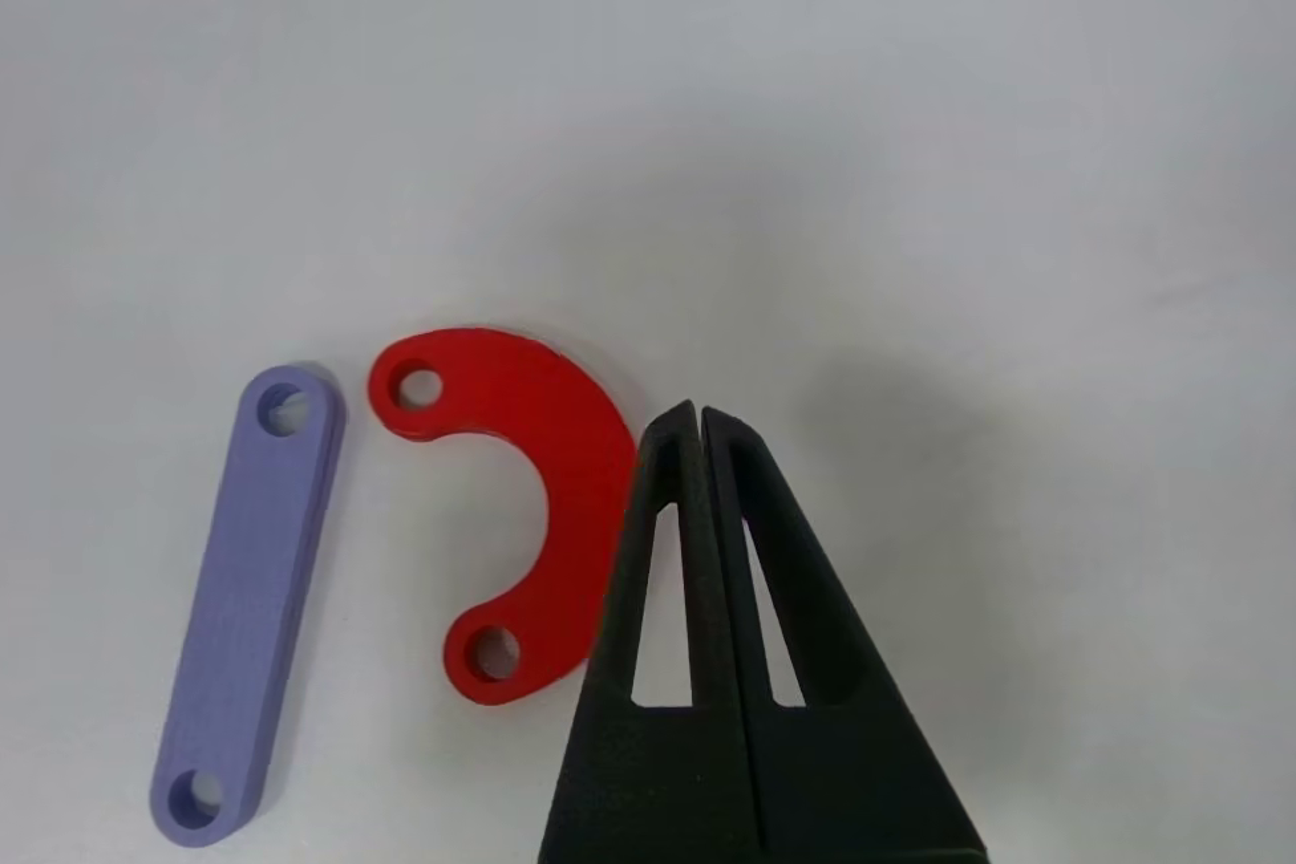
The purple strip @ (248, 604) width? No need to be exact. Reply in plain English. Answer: The purple strip @ (248, 604) is roughly 0.02 meters across.
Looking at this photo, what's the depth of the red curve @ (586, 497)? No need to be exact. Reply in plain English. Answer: The distance between the camera and the red curve @ (586, 497) comes out to 0.15 meters.
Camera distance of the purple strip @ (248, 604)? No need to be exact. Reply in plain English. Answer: The purple strip @ (248, 604) is at a depth of 0.15 meters.
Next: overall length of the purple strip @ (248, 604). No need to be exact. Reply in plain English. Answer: The physical length of the purple strip @ (248, 604) comes to roughly 0.09 meters.
